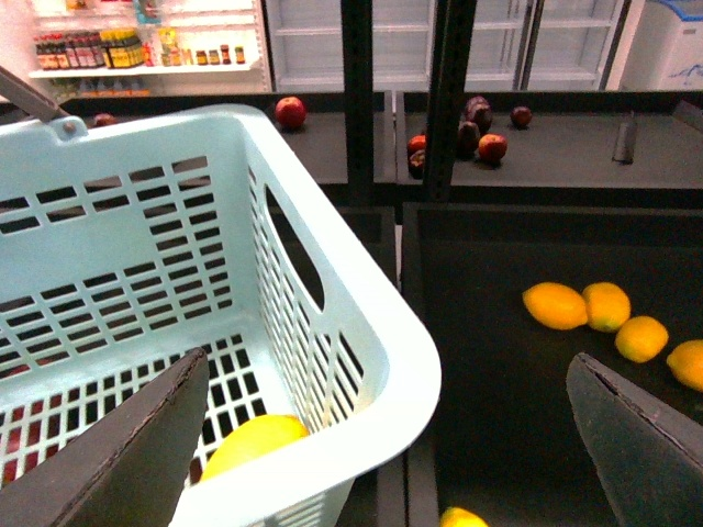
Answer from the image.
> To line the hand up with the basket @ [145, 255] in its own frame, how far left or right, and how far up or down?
left: 16.6 cm, down: 8.7 cm
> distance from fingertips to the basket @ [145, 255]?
28.6 cm
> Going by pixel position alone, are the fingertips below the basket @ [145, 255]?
yes
